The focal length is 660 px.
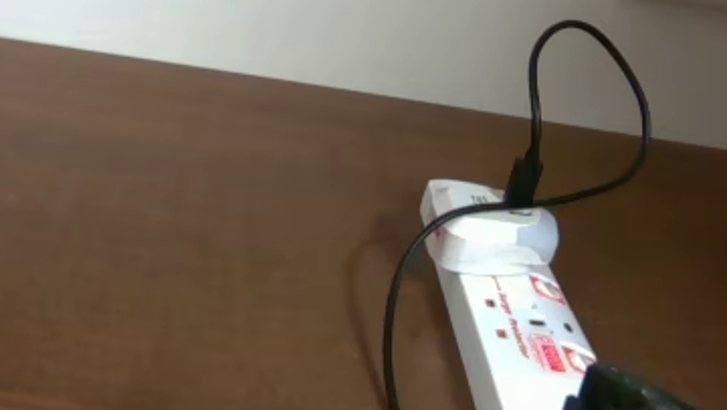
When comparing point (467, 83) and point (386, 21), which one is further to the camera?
point (467, 83)

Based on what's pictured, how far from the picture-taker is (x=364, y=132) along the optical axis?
0.567 metres

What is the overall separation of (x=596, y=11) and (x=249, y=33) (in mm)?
323

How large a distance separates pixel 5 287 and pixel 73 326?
0.148 feet

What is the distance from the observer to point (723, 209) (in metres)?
0.606

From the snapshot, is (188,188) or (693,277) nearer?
(188,188)

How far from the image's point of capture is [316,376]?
0.327 meters

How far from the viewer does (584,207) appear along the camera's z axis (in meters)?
0.549

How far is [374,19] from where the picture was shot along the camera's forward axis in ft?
1.978

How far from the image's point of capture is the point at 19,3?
0.545 m

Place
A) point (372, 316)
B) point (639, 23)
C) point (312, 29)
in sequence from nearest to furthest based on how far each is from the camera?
point (372, 316) < point (312, 29) < point (639, 23)

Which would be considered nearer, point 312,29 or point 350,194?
point 350,194

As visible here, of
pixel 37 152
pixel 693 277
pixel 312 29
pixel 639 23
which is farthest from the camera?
pixel 639 23

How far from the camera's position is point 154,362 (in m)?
0.306

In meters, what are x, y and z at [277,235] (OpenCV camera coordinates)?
(-0.055, 0.019, 0.414)

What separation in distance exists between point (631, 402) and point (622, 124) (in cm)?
66.2

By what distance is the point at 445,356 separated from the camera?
36.3 centimetres

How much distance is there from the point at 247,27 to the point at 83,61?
0.502ft

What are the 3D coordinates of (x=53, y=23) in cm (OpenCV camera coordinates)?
(-28.6, -16.7, 56.0)

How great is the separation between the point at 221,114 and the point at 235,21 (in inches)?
4.27

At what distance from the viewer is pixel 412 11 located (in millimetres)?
605

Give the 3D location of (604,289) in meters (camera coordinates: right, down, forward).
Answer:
(0.153, 0.053, 0.456)

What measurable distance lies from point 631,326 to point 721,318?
7.5 centimetres
